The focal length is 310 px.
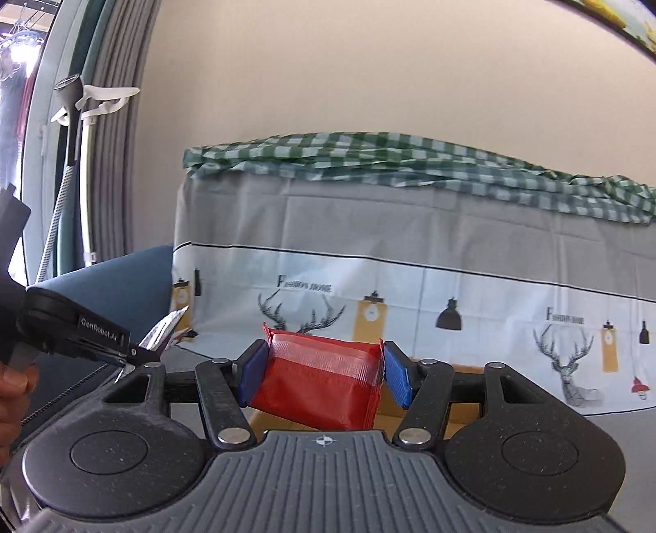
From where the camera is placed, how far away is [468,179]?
1.967 feet

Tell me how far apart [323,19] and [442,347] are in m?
0.996

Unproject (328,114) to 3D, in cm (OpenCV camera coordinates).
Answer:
(1.0, -45.4, 78.4)

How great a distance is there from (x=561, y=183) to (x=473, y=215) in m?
0.278

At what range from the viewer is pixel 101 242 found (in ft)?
2.792

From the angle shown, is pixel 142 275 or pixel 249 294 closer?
pixel 142 275

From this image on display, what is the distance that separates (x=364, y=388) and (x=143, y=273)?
58.9 centimetres

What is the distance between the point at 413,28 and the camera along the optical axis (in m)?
0.673

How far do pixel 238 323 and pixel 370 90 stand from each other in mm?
711

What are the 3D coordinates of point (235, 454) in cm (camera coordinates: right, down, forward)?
(-1.7, 3.5, 5.0)

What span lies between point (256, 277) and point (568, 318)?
2.416 feet

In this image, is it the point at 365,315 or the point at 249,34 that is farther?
the point at 249,34

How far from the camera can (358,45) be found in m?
0.720

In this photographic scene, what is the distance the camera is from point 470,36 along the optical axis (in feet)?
2.099

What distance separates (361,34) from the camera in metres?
0.709

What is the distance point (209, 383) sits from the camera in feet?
0.262

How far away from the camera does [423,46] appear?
681mm

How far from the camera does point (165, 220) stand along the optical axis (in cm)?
95.5

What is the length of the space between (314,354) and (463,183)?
2.011ft

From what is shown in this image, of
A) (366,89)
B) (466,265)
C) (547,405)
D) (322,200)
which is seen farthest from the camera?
(366,89)

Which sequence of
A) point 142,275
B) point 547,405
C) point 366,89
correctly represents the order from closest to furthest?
point 547,405 < point 142,275 < point 366,89

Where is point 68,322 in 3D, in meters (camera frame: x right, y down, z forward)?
(-0.144, 0.027, 0.126)

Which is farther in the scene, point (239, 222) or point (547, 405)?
point (239, 222)
